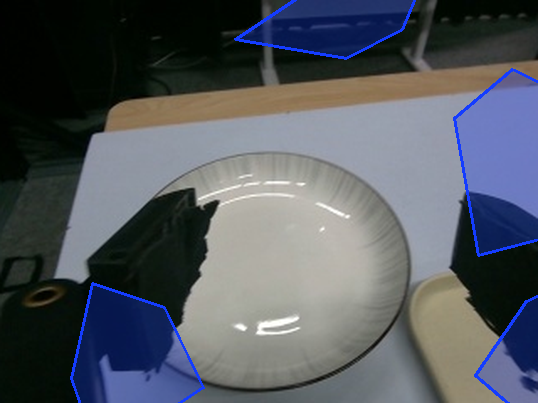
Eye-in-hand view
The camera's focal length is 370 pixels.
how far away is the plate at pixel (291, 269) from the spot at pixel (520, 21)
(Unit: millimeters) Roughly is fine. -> 2704
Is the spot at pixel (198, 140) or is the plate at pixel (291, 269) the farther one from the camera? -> spot at pixel (198, 140)
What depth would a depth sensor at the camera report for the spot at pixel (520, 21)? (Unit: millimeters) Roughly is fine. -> 2141
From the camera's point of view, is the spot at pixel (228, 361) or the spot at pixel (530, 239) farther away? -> spot at pixel (228, 361)
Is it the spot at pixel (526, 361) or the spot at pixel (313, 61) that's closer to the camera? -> spot at pixel (526, 361)
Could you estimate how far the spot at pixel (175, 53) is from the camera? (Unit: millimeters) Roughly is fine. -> 1701
